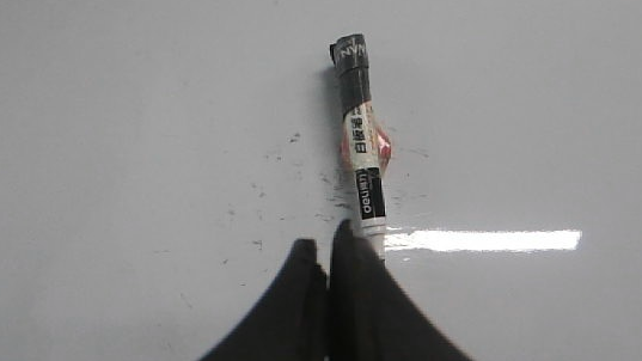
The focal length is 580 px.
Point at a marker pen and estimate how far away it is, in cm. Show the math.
Position in the image: (366, 146)
Edge pixels: (347, 37), (383, 252)
Apparent span = √((383 - 347)² + (252 - 37)²) = 218 px
Physical span ≈ 12.4 cm
Depth = focal length · physical span / apparent span = 580 · 12.4 / 218 = 33.0 cm
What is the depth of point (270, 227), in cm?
34.4
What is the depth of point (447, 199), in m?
0.347
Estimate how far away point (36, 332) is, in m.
0.332
